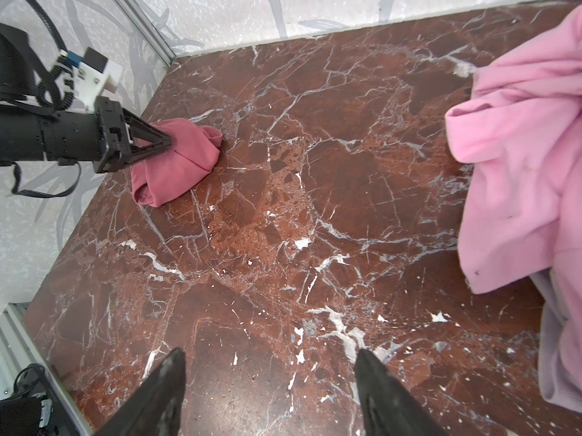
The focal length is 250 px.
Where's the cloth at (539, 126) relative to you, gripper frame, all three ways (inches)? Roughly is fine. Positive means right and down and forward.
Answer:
(9, -2, 6)
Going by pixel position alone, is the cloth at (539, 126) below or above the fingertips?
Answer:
above
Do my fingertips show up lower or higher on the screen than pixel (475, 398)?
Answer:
higher
